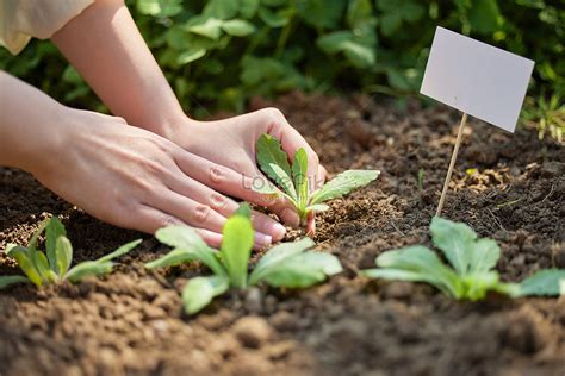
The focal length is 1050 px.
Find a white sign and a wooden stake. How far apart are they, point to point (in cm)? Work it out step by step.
White sign: pixel (477, 79), depth ≈ 83.8 cm
Wooden stake: pixel (452, 164), depth ≈ 86.0 cm
Offset across the image ≈ 7.0 cm
Depth offset = 86.0 - 83.8 = 2.2 cm
Distance = √(offset across the image² + depth offset²) = √(7.0² + 2.2²) = 7.3 cm
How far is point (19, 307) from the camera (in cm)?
75.2
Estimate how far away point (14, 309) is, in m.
0.75
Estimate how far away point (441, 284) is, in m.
0.73
